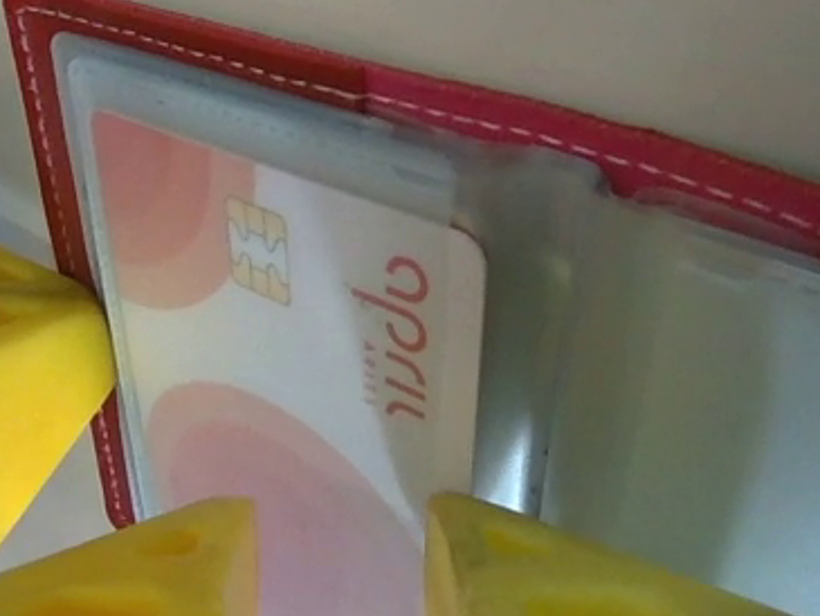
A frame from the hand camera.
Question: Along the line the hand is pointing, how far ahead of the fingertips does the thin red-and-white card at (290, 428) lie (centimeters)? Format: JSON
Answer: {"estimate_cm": 1.4}

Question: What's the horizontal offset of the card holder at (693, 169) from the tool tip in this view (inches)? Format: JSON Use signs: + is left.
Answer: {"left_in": -1.1}

